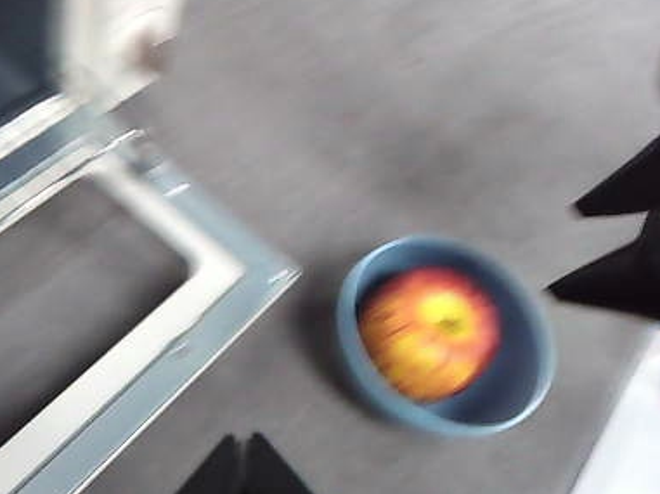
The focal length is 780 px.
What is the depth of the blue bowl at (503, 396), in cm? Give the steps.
Actual size ≈ 12.5 cm
Edge pixels: (341, 288), (545, 390)
Apparent size = sqrt((545 - 341)^2 + (390 - 288)^2) = 228 px
Depth = focal length * actual size / apparent size = 780 * 12.5 / 228 = 42.8 cm
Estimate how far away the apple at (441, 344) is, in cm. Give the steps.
Actual size ≈ 7.2 cm
Edge pixels: (391, 277), (470, 382)
Apparent size = sqrt((470 - 391)^2 + (382 - 277)^2) = 131 px
Depth = focal length * actual size / apparent size = 780 * 7.2 / 131 = 42.9 cm
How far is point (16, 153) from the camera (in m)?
0.446
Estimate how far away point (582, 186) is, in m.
0.604
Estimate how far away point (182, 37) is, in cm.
58.0
